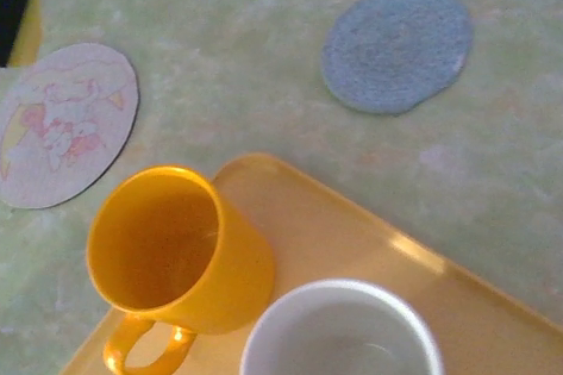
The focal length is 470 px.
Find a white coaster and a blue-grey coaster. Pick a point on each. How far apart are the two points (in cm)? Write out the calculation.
White coaster: pixel (60, 130), depth ~ 43.6 cm
Blue-grey coaster: pixel (398, 48), depth ~ 33.2 cm
Offset in the image plane ~ 28.8 cm
Depth offset = 43.6 - 33.2 = 10.4 cm
Distance = sqrt(offset in the image plane**2 + depth offset**2) = sqrt(28.8**2 + 10.4**2) = 30.6 cm
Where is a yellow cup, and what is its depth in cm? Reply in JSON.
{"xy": [175, 258], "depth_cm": 32.7}
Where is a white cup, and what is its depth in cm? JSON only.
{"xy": [342, 374], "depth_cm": 27.5}
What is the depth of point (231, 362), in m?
0.31
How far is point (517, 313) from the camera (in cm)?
25.5
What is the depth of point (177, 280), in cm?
32.9
